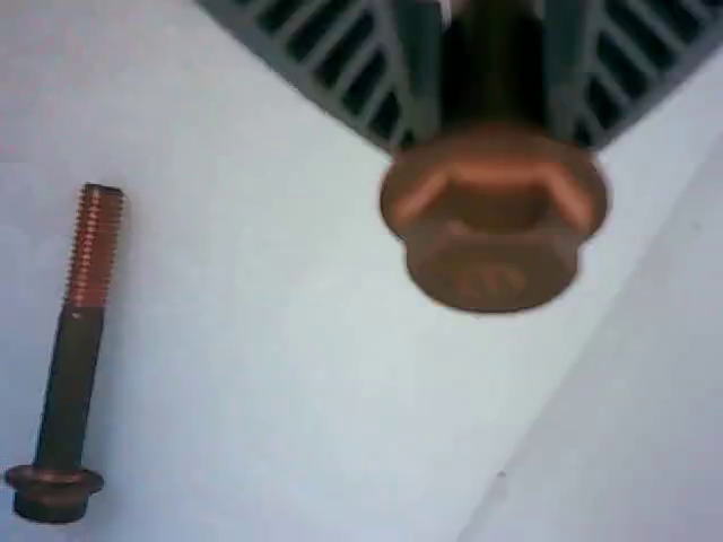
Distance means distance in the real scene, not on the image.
Query: Distance between point column 669, row 285 and point column 423, row 309 please
Result: approx. 11.8 cm
Query: Find the depth of point column 669, row 285.
Result: approx. 24.4 cm
Query: How far away from the viewer does point column 336, row 404 sit?
Result: approx. 24.1 cm
Query: Can you measure point column 325, row 128 to point column 597, row 276?
Result: approx. 14.7 cm
